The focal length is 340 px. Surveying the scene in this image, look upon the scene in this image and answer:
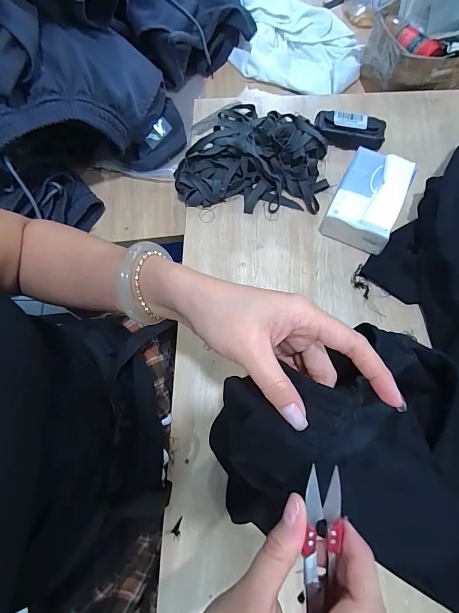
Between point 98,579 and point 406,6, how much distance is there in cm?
90.4

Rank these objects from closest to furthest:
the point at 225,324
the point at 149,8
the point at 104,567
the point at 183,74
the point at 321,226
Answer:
the point at 225,324, the point at 104,567, the point at 321,226, the point at 149,8, the point at 183,74

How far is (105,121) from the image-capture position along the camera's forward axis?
472 mm

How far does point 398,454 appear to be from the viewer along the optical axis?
345mm

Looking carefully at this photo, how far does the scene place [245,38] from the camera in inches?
23.98

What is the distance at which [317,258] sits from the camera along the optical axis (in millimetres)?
477

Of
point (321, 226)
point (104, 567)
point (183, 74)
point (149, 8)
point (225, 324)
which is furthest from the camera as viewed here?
point (183, 74)

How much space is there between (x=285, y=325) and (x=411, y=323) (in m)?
0.31

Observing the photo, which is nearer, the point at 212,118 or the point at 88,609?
the point at 88,609

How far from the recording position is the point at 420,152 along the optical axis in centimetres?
51.7

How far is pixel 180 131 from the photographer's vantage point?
0.60 metres

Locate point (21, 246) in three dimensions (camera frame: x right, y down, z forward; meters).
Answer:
(-0.189, -0.054, 0.308)

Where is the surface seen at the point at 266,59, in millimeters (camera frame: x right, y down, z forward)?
(68, -460, 618)

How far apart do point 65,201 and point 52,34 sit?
0.696 ft

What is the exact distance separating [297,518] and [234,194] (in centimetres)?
43.8

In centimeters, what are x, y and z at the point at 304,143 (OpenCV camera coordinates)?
(10.8, -23.6, 48.0)

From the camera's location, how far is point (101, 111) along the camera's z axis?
0.47m

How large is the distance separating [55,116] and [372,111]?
1.536 feet

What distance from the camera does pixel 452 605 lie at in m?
0.36

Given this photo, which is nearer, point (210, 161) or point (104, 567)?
point (104, 567)

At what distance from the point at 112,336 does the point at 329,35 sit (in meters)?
0.66

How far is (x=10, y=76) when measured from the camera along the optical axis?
400 millimetres
